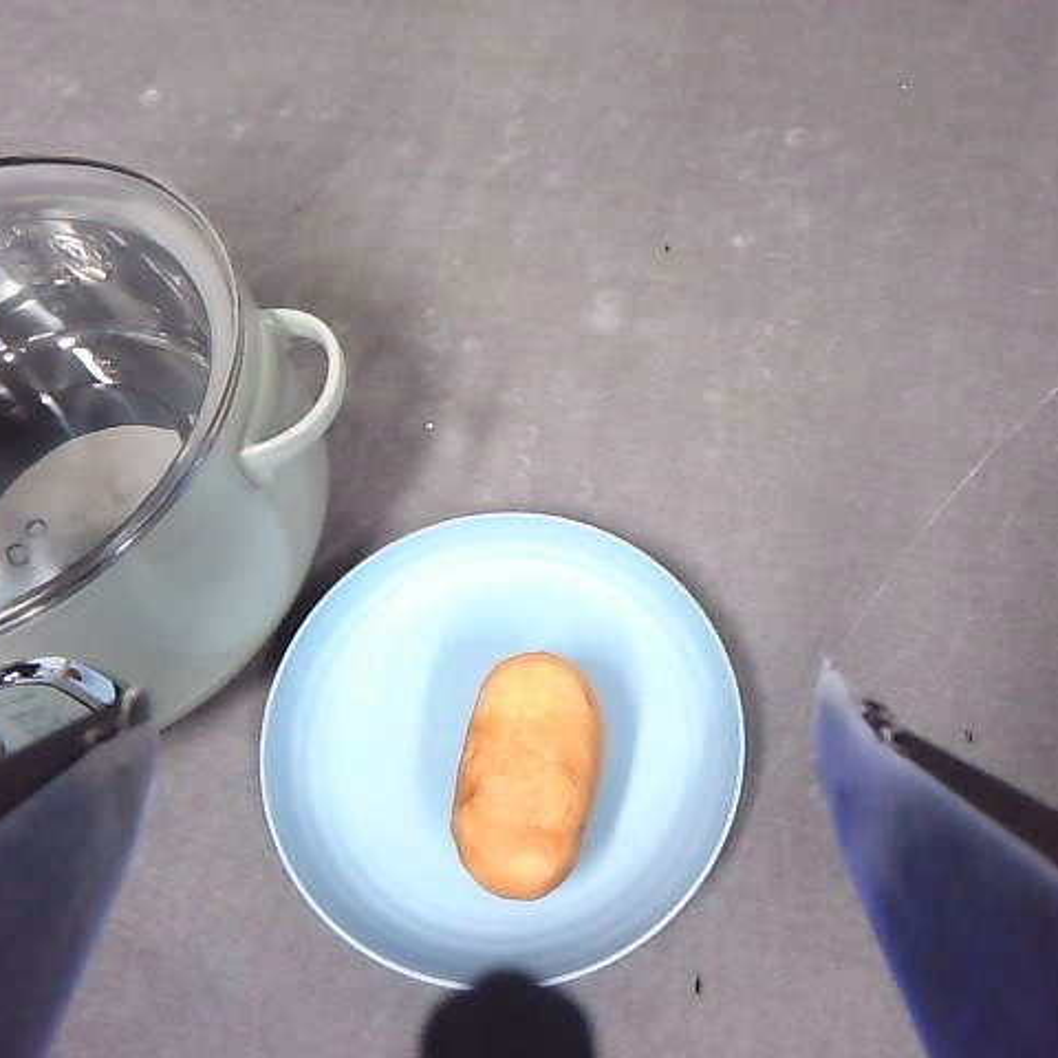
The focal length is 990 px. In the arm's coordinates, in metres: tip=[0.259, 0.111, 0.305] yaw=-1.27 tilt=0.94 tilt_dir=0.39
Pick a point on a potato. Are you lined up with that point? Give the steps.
Potato: at (530, 770)
Where the gripper would land if lowered vertically: (571, 1005)
Error right in the picture ≈ -0.011 m
Error up in the picture ≈ 0.070 m
Picture right, in the arm's axes = (cos(yaw), sin(yaw)) = (cos(-1.27), sin(-1.27)) = (0.296, -0.955)
Picture up, in the arm's axes = (-sin(yaw), cos(yaw)) = (0.955, 0.296)
Move = error right × picture right + error up × picture up = -0.011 × (0.296, -0.955) + 0.070 × (0.955, 0.296) = (0.064, 0.031) m
Target = tip + move = (0.259, 0.111) + (0.064, 0.031) = (0.323, 0.142) m
Length of the move = √(0.064² + 0.031²) = 0.071 m
Lined up (within 0.02 m)? 0.071 ≥ 0.02, so no
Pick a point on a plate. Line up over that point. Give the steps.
Plate: at (382, 671)
Where the gripper would land if lowered vertically: (571, 1005)
Error right in the picture ≈ -0.080 m
Error up in the picture ≈ 0.135 m
Picture right, in the arm's axes = (cos(yaw), sin(yaw)) = (cos(-1.27), sin(-1.27)) = (0.296, -0.955)
Picture up, in the arm's axes = (-sin(yaw), cos(yaw)) = (0.955, 0.296)
Move = error right × picture right + error up × picture up = -0.080 × (0.296, -0.955) + 0.135 × (0.955, 0.296) = (0.105, 0.116) m
Target = tip + move = (0.259, 0.111) + (0.105, 0.116) = (0.364, 0.227) m
Length of the move = √(0.105² + 0.116²) = 0.156 m
Lined up before the move (within 0.02 m)? 0.156 ≥ 0.02, so no
